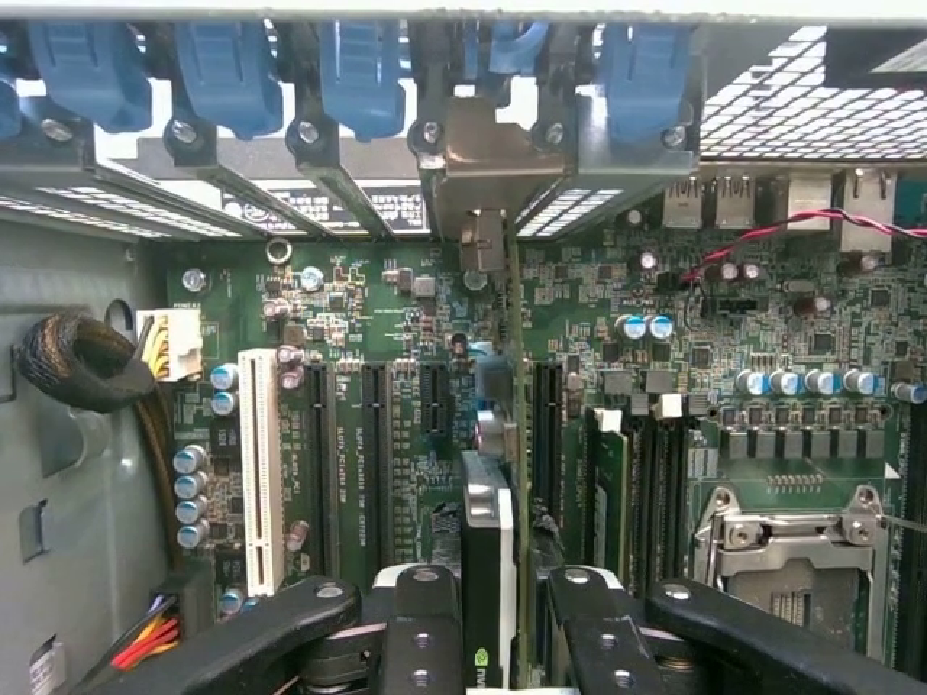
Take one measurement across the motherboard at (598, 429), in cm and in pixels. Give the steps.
Physical span ≈ 27.3 cm
Edge pixels: (176, 400), (906, 451)
Span in pixels = √((906 − 176)² + (451 − 400)²) = 732 px
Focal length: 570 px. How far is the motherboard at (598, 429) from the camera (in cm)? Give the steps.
Distance from the camera = focal length × physical span ÷ span in pixels = 570 × 27.3 ÷ 732 = 21.3 cm
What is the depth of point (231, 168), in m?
0.100
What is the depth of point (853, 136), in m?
0.146
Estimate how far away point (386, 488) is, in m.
0.209
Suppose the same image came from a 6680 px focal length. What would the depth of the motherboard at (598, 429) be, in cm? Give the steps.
Distance from the camera = focal length × physical span ÷ span in pixels = 6680 × 27.3 ÷ 732 = 249.1 cm
